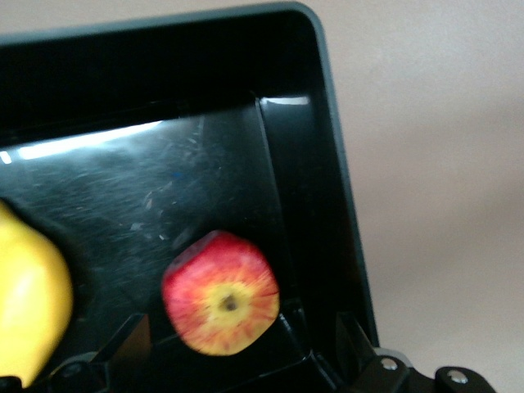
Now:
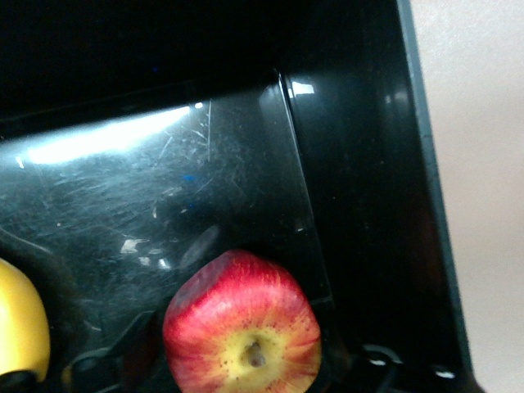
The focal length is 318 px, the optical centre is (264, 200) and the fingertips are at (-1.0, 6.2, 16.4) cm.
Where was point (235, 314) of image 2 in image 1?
[216, 271]
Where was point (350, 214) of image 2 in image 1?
[303, 205]
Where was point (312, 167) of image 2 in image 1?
[279, 169]
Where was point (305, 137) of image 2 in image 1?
[274, 147]
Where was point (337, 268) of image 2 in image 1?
[297, 249]
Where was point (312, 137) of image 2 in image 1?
[279, 147]
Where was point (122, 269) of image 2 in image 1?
[128, 245]
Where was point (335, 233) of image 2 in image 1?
[295, 220]
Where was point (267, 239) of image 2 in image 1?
[243, 225]
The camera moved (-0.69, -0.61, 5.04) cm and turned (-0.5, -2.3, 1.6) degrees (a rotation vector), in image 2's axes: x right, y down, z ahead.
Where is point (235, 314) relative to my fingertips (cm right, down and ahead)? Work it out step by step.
Match in image 1: (216, 271)
Lens distortion: small
Without the rotation = (216, 271) rotated by (0.5, 2.3, -1.6) degrees = (231, 269)
Shift in y = 269 - 314 = -45 px
Pixels from centre = 269 - 200 = 69 px
Depth = (focal length * move down - pixels from centre * move ahead) / shift = (318 * (-0.61) - 69 * 5.04) / (-45) = (-193.98 - 347.76) / (-45) = -541.74 / (-45) = 12.0 cm
Right of the camera = (x - centre x) * depth / focal length = (235 - 264) * 12.0 / 318 = -1.1 cm
Down from the camera = (y - centre y) * depth / focal length = (314 - 200) * 12.0 / 318 = 4.3 cm
From the fingertips = (right, down, depth) - fingertips = (-1.1, 4.3, 12.0) - (-1.0, 6.2, 16.4) = (-0.1, -1.9, -4.4) cm
Between the fingers? no
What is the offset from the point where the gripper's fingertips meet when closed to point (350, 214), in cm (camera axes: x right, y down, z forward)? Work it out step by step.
Match in image 1: (303, 205)
Lens distortion: small
Without the rotation = (303, 205) rotated by (0.5, 2.3, -1.6) degrees = (316, 201)
Shift in x = 316 - 350 = -34 px
Pixels from centre = 316 - 264 = 52 px
Depth = (focal length * move right - pixels from centre * move ahead) / shift = (318 * (-0.69) - 52 * 5.04) / (-34) = (-219.42 - 262.08) / (-34) = -481.5 / (-34) = 14.2 cm
Right of the camera = (x - centre x) * depth / focal length = (350 - 264) * 14.2 / 318 = 3.8 cm
Down from the camera = (y - centre y) * depth / focal length = (214 - 200) * 14.2 / 318 = 0.6 cm
From the fingertips = (right, down, depth) - fingertips = (3.8, 0.6, 14.2) - (-1.0, 6.2, 16.4) = (4.8, -5.6, -2.2) cm
Between the fingers? no
